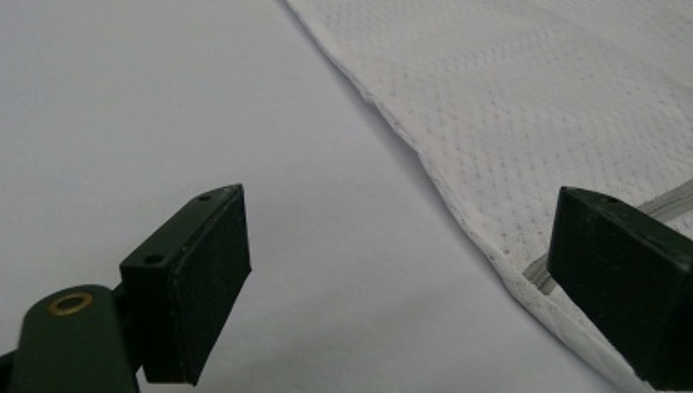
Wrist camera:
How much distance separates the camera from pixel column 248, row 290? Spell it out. fourteen centimetres
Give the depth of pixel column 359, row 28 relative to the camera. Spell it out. twenty-five centimetres
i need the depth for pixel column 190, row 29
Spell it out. twenty-four centimetres
